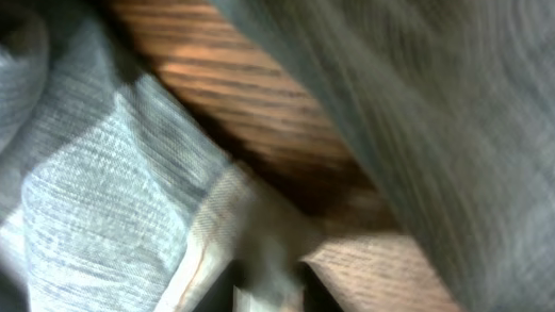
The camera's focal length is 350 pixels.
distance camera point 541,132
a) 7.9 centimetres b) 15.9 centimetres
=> a
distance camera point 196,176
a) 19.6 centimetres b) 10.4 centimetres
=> b
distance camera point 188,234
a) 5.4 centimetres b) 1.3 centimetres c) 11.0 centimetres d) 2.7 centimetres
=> c
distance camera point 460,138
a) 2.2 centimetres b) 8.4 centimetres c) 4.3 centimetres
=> b
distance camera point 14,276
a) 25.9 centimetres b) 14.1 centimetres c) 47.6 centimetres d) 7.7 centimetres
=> b
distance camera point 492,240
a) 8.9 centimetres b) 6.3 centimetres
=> a
